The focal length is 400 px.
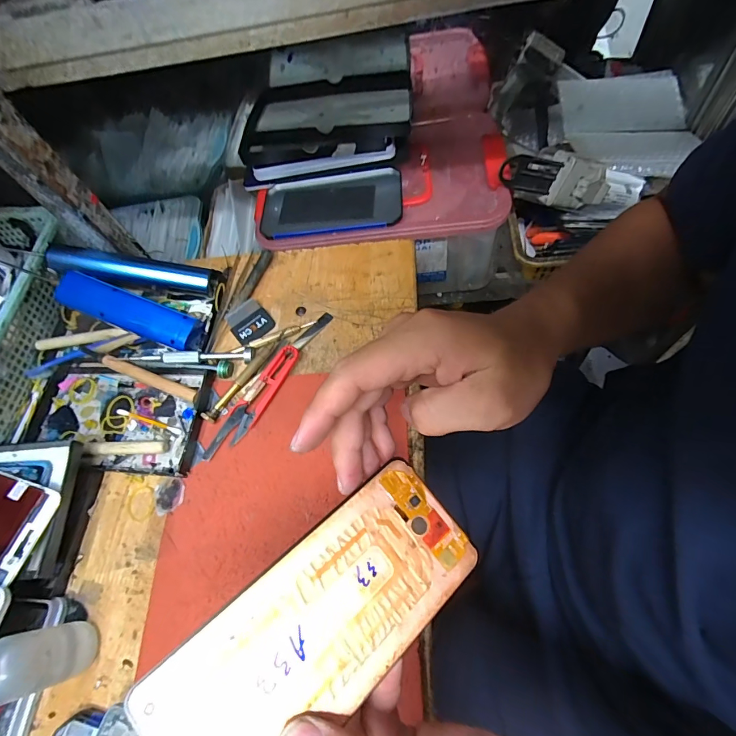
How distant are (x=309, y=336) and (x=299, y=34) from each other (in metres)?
0.230

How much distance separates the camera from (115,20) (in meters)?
0.259

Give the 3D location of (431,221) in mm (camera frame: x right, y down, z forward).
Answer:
(74, -170, 469)

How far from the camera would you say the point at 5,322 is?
361 millimetres

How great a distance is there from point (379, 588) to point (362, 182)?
46.1 cm

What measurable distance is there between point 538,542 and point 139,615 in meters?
0.370

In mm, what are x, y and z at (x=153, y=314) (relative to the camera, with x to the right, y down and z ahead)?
(-199, -49, 375)

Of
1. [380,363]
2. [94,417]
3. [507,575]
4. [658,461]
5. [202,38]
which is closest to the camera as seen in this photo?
[380,363]

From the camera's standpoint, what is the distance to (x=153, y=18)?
25.9 centimetres

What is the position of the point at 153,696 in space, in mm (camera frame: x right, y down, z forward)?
(-83, 127, 155)

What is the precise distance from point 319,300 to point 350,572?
28.0 centimetres

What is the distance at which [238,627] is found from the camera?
0.173 metres

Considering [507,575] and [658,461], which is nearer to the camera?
[658,461]

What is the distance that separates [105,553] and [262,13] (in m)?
0.411

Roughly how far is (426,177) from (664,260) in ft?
0.966

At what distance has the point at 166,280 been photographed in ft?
1.332

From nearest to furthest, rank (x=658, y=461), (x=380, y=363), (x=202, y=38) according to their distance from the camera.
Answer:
(x=380, y=363) → (x=202, y=38) → (x=658, y=461)

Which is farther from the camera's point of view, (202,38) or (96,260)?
(96,260)

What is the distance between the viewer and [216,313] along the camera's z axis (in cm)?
41.3

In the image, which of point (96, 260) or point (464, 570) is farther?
point (96, 260)

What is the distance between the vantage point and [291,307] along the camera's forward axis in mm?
414

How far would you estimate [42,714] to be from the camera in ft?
0.941

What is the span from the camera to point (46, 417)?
39.0 centimetres
